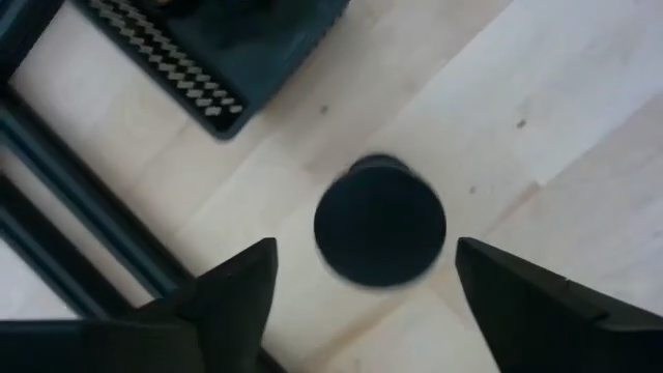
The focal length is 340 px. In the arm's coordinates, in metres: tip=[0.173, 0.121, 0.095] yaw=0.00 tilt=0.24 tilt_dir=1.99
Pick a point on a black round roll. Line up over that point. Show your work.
Black round roll: at (380, 220)
Going straight down, the gripper lands at: (365, 248)
Offset right in the picture ≈ 0.004 m
Offset up in the picture ≈ 0.009 m
Picture right, in the arm's axes = (cos(yaw), sin(yaw)) = (cos(0.00), sin(0.00)) = (1.000, 0.000)
Picture up, in the arm's axes = (-sin(yaw), cos(yaw)) = (0.000, 1.000)
Move = offset right × picture right + offset up × picture up = 0.004 × (1.000, 0.000) + 0.009 × (0.000, 1.000) = (0.004, 0.009) m
New position = tip + move = (0.173, 0.121) + (0.004, 0.009) = (0.177, 0.130) m
Length of the move = √(0.004² + 0.009²) = 0.010 m
Lined up before the move (within 0.02 m)? 0.010 < 0.02, so yes
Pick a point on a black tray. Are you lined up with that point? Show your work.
Black tray: at (207, 52)
Going straight down, the gripper lands at: (365, 248)
Offset right in the picture ≈ -0.099 m
Offset up in the picture ≈ 0.090 m
Picture right, in the arm's axes = (cos(yaw), sin(yaw)) = (cos(0.00), sin(0.00)) = (1.000, 0.000)
Picture up, in the arm's axes = (-sin(yaw), cos(yaw)) = (0.000, 1.000)
Move = offset right × picture right + offset up × picture up = -0.099 × (1.000, 0.000) + 0.090 × (0.000, 1.000) = (-0.099, 0.090) m
New position = tip + move = (0.173, 0.121) + (-0.099, 0.090) = (0.074, 0.211) m
Length of the move = √((-0.099)² + 0.090²) = 0.134 m
Lined up (within 0.02 m)? 0.134 ≥ 0.02, so no
